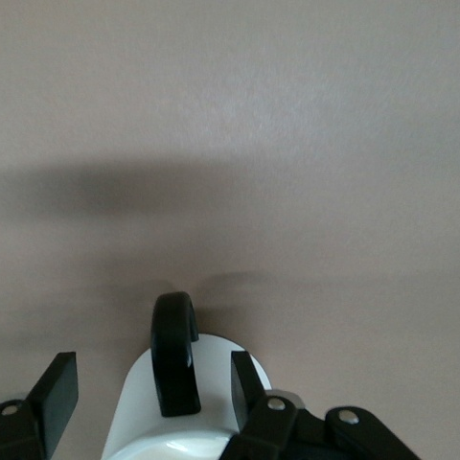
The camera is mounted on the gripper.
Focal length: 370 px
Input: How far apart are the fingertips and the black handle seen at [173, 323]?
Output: 32 mm away.
